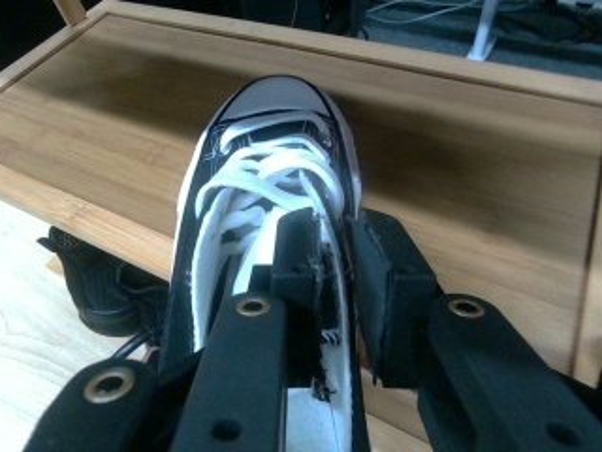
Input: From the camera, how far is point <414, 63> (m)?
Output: 0.288 meters
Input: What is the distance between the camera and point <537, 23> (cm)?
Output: 157.4 centimeters
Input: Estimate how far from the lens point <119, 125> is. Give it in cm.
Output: 28.9 centimeters
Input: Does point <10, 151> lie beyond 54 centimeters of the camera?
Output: No
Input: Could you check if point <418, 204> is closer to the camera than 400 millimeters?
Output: Yes
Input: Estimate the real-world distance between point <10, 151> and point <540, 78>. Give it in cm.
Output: 36.3 centimeters
